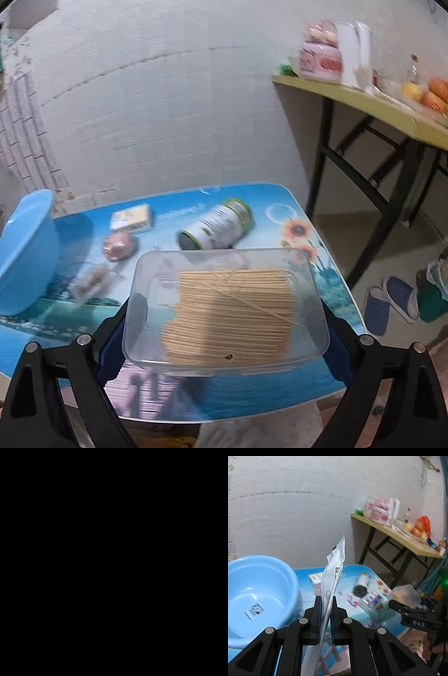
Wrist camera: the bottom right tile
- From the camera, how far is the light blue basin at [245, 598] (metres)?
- 0.226 m
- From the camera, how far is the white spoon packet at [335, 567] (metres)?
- 0.124 m
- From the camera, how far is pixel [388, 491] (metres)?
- 0.776 m
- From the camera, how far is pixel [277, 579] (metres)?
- 0.262 m
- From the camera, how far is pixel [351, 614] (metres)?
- 0.285 m
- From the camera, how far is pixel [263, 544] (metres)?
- 0.649 m
